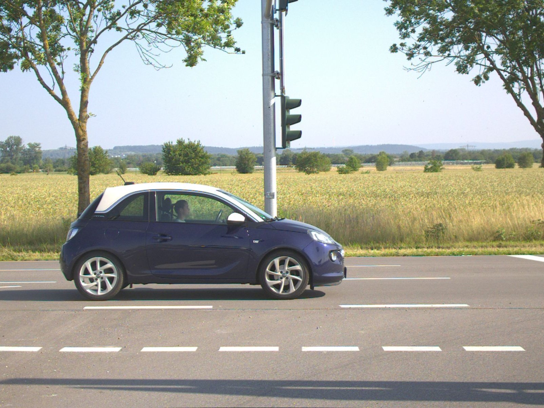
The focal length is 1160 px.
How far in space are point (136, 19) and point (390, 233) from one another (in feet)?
31.5

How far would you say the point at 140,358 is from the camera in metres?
9.67

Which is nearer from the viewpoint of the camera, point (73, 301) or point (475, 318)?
point (475, 318)

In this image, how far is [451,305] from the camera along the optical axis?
13.9m

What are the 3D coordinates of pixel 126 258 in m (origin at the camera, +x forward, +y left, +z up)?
(14.47, 1.81, -0.68)

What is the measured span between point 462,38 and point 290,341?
1162 inches

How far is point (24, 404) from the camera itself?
25.3 feet

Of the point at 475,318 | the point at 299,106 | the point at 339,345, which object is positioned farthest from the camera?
the point at 299,106

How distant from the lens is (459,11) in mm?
32469

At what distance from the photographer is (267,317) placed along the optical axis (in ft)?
41.9

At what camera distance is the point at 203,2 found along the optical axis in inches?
1410

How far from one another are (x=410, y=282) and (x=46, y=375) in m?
9.19

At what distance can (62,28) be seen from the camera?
1475 inches

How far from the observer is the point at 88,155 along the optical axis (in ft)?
112

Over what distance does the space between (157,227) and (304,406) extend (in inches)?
279

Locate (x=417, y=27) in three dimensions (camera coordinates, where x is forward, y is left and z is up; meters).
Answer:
(35.74, -4.46, 5.37)

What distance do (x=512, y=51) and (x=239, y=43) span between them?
27.1 feet

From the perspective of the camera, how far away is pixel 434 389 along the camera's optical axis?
328 inches

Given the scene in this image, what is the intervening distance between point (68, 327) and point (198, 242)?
301 centimetres

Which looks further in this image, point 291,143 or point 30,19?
point 30,19

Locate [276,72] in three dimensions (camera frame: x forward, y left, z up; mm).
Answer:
(25604, -110, 2871)

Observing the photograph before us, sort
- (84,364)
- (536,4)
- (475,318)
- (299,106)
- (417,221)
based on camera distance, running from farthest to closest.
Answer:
1. (417,221)
2. (536,4)
3. (299,106)
4. (475,318)
5. (84,364)

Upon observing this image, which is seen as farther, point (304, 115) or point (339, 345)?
point (304, 115)
